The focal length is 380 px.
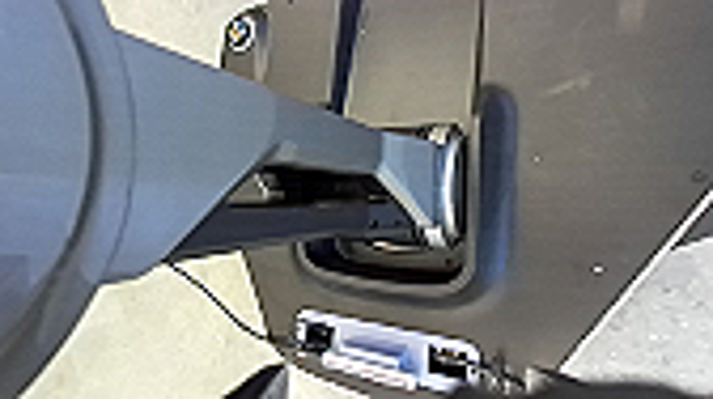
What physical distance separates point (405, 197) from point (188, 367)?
1.041 m

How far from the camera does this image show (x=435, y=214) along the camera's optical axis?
324 millimetres

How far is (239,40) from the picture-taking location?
0.590 meters

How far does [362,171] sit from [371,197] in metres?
0.043

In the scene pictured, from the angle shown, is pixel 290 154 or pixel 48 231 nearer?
pixel 48 231

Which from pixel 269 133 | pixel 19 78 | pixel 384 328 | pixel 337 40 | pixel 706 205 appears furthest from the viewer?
pixel 337 40

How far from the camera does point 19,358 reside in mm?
98

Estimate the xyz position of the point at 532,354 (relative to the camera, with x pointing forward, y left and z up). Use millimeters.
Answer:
(352, -163, -143)

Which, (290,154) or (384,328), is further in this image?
(384,328)

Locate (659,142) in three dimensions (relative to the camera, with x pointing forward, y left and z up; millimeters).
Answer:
(332, -264, 50)

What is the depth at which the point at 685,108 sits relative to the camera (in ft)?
1.071

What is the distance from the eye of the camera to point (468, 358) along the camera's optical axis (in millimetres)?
374

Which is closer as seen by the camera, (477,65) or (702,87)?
(702,87)

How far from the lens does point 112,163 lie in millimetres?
96

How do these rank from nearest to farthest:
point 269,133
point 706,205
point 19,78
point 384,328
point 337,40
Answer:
point 19,78, point 269,133, point 706,205, point 384,328, point 337,40

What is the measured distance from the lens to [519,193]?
1.217ft

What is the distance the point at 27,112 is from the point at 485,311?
0.372 meters

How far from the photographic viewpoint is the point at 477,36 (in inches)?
17.81

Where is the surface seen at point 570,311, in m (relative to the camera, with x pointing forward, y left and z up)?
(0.342, -0.192, -0.101)

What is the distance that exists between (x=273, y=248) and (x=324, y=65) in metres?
0.258

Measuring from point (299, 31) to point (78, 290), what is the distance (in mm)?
529

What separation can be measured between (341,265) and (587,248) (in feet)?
0.872

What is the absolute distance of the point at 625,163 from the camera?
0.340 metres
